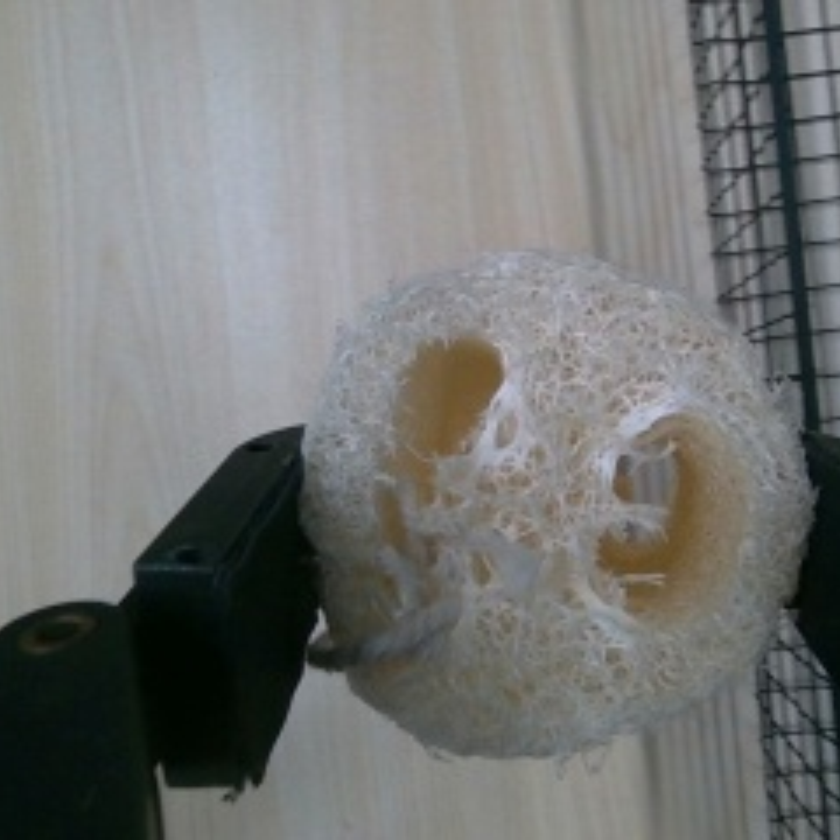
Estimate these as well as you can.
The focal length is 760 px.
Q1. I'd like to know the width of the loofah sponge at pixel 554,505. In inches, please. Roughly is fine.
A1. About 2in.

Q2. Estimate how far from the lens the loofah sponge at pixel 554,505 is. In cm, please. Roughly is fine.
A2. That's 8cm.

